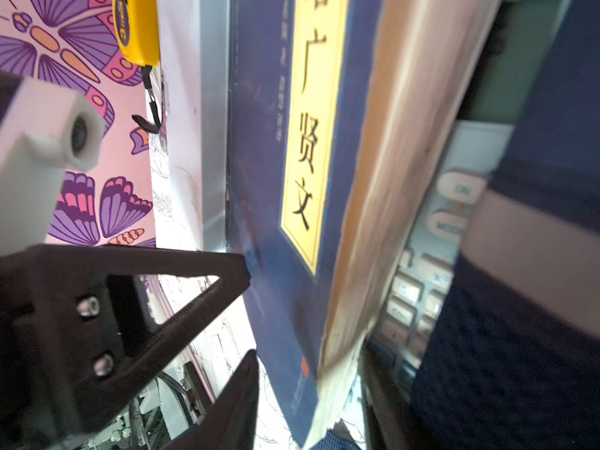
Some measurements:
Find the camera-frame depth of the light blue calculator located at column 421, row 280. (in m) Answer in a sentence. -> The distance from the camera to the light blue calculator located at column 421, row 280 is 0.076 meters.
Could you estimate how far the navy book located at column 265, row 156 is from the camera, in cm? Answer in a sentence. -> The distance from the camera to the navy book located at column 265, row 156 is 10.3 centimeters.
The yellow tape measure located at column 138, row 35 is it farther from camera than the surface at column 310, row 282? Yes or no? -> yes
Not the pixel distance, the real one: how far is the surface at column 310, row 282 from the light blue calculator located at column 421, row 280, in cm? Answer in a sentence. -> The distance of the surface at column 310, row 282 from the light blue calculator located at column 421, row 280 is about 3.4 centimeters.
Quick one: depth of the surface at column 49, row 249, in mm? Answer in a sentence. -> From the lens, the surface at column 49, row 249 is about 85 millimeters away.
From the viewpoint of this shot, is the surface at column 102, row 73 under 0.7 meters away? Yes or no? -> yes
